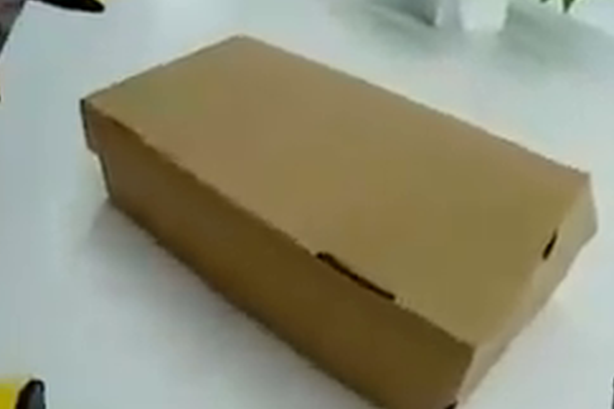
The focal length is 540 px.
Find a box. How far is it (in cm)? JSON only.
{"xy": [394, 237], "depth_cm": 24.1}
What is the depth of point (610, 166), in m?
0.463
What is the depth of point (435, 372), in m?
0.211
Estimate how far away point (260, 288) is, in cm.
28.0
